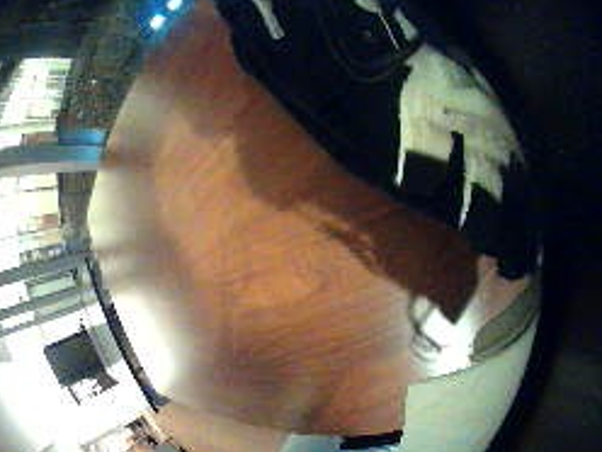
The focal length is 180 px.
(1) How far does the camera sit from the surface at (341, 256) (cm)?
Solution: The depth is 13 centimeters.
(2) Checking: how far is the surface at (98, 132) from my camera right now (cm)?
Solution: I'd estimate 53 centimeters.
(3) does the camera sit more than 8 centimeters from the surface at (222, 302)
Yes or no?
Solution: Yes
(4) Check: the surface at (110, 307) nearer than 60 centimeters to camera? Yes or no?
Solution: No
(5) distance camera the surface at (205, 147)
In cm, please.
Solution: The camera is 16 centimeters from the surface at (205, 147).
